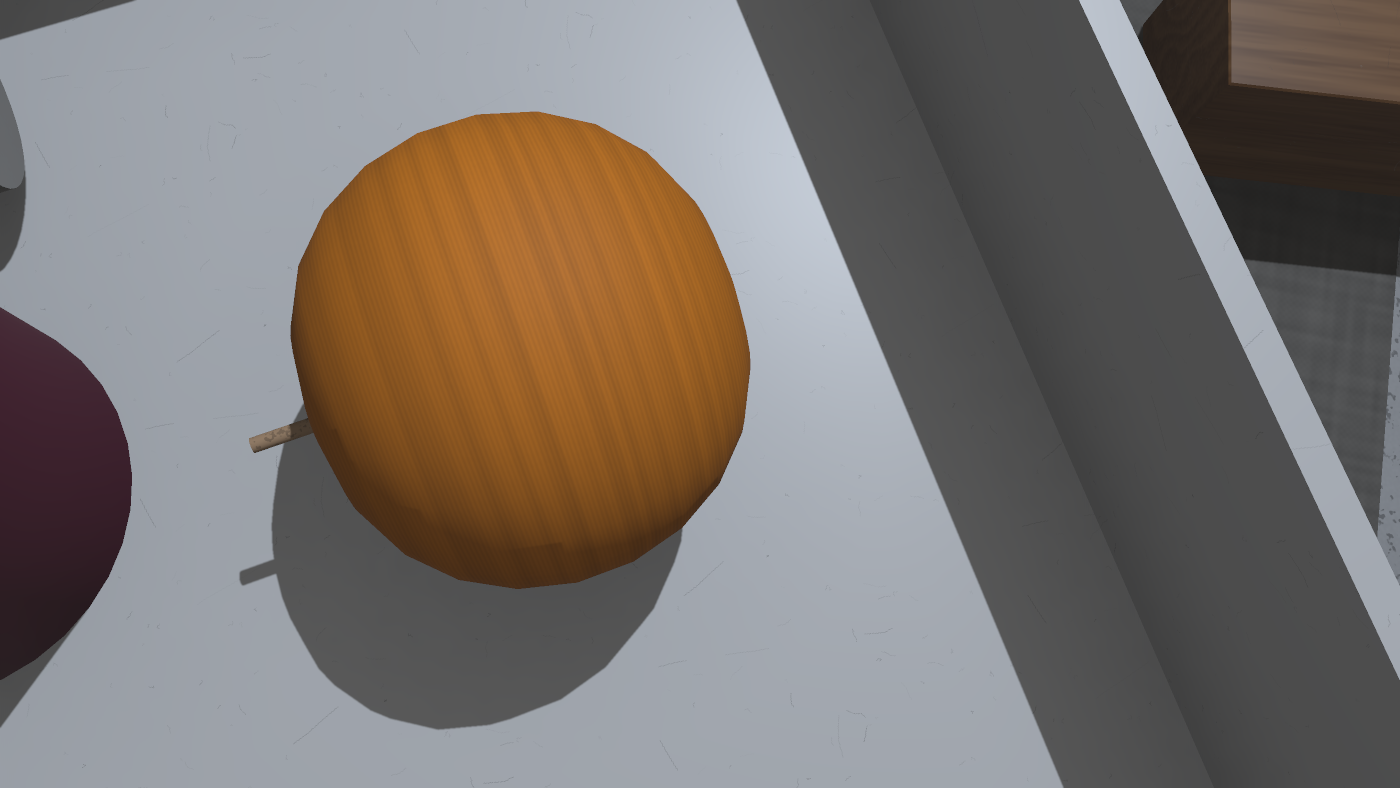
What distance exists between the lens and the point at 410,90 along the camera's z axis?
25.1 cm

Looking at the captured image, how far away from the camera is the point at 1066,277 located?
0.717 feet

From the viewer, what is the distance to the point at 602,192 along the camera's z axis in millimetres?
175

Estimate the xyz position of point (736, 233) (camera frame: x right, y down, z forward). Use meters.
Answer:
(0.007, -0.032, 0.249)

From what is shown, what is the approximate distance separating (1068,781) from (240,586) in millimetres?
155

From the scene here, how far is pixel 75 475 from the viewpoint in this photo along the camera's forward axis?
0.677ft

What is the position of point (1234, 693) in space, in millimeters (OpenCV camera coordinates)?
(90, 50, 212)

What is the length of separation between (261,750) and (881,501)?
121 millimetres

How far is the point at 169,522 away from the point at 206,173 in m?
0.068

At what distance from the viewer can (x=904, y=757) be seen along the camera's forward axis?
229 millimetres

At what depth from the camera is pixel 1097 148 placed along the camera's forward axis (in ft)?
0.635

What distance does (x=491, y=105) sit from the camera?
0.251 meters

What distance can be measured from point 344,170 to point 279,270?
0.023m

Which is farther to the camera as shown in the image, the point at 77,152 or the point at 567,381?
the point at 77,152

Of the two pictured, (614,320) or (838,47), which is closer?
(614,320)

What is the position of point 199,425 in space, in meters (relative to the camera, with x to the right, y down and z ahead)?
(-0.093, 0.006, 0.234)

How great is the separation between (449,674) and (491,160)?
99 millimetres

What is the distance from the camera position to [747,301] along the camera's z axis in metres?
0.246

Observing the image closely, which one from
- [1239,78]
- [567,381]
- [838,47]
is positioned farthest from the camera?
[838,47]

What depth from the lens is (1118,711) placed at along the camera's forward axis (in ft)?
0.767

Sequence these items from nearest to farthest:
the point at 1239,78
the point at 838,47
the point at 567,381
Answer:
the point at 567,381, the point at 1239,78, the point at 838,47

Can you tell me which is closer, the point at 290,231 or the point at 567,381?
the point at 567,381
